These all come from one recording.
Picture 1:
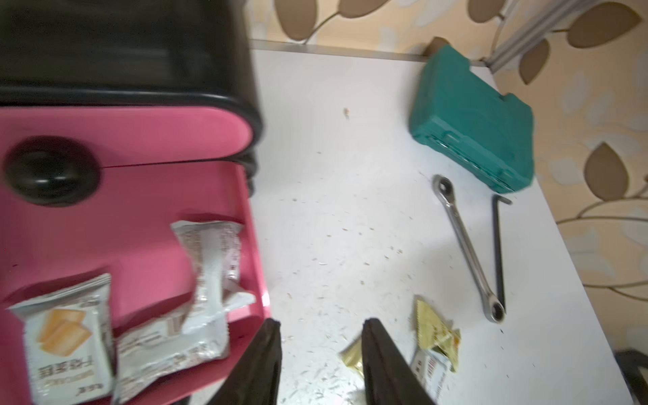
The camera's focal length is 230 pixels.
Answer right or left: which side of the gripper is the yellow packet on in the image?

Right.

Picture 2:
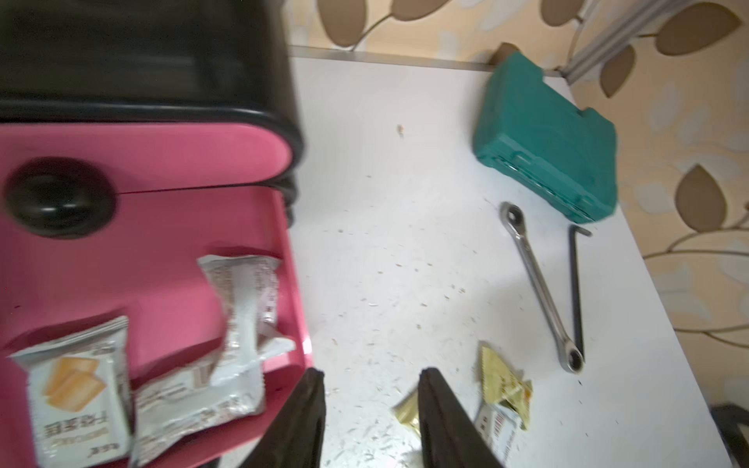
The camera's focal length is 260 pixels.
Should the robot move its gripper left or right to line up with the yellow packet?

Right.

